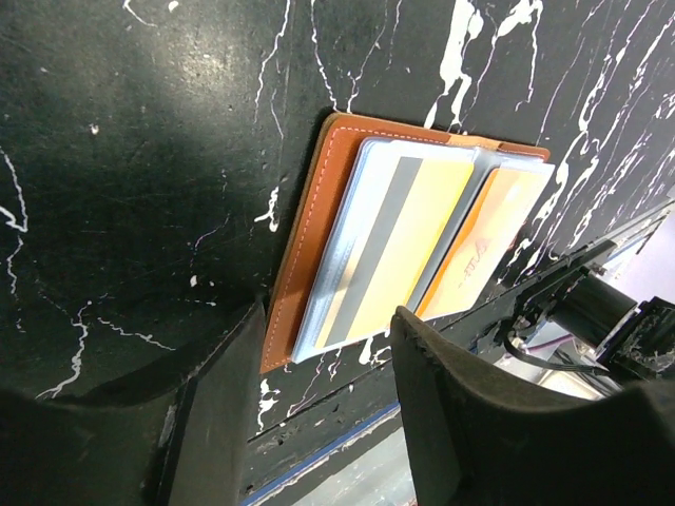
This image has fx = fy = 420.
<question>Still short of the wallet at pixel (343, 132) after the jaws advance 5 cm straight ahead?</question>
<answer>no</answer>
